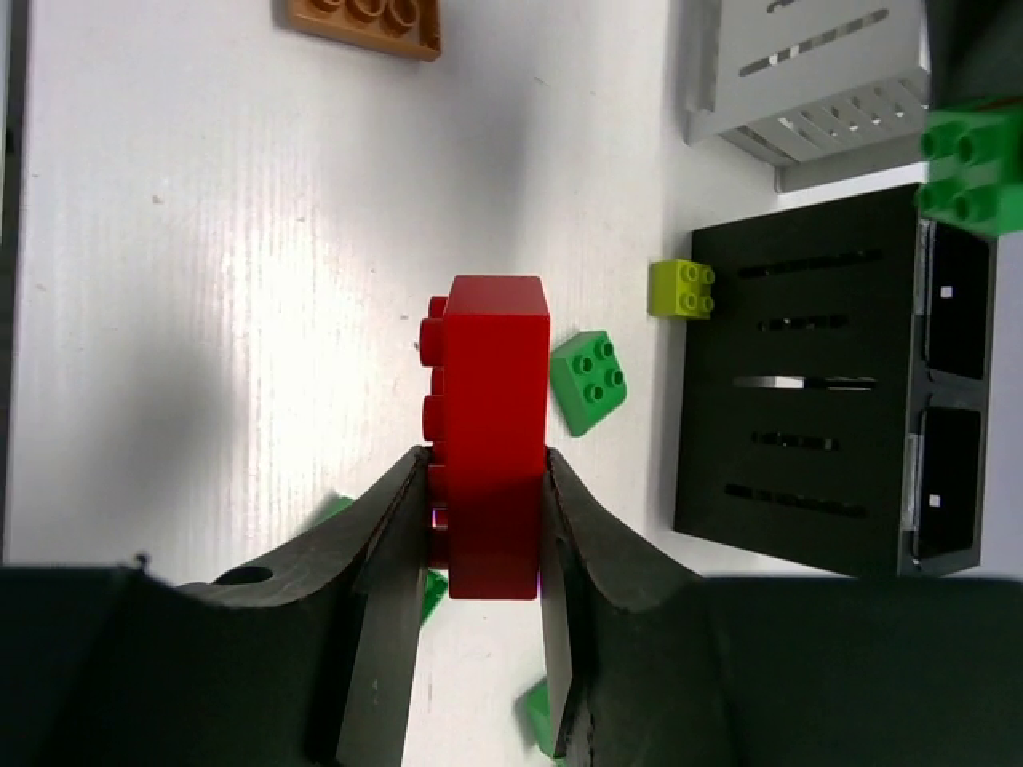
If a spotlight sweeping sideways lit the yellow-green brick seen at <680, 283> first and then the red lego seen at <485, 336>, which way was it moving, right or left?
left

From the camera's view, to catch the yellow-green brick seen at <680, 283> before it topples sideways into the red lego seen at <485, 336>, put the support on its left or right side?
left

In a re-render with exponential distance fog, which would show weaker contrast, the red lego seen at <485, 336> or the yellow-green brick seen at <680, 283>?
the yellow-green brick

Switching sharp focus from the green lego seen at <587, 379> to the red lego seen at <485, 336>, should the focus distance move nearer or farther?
nearer

